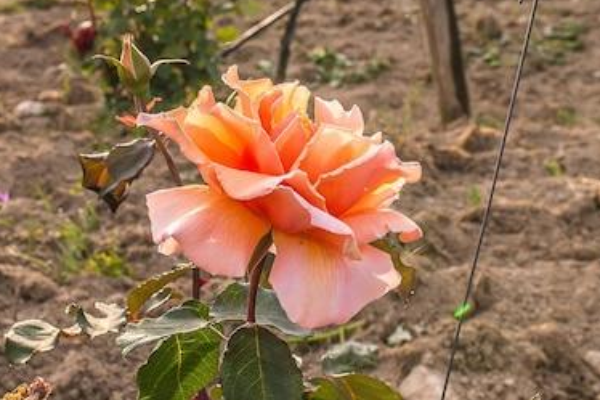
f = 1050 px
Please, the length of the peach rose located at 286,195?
Roughly 11.2 cm.
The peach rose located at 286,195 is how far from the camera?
Roughly 36.8 cm.
